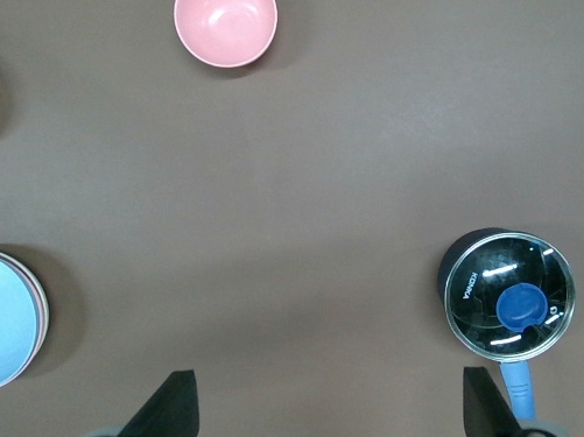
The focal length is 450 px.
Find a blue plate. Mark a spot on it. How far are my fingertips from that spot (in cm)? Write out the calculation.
Where the fingertips would meet: pixel (331, 376), depth ~ 16.4 cm
Blue plate: pixel (2, 324), depth ~ 65.1 cm
Forward = object depth - fingertip depth = 65.1 - 16.4 = 48.7 cm
Right of the fingertips ~ -51.1 cm
Down from the fingertips ~ 10.3 cm
Total distance = sqrt(forward**2 + right**2 + down**2) = sqrt(48.7**2 + (-51.1)**2 + 10.3**2) = 71.3 cm
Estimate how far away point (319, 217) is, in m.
0.660
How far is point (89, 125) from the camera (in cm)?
65.1
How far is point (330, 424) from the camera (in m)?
0.687
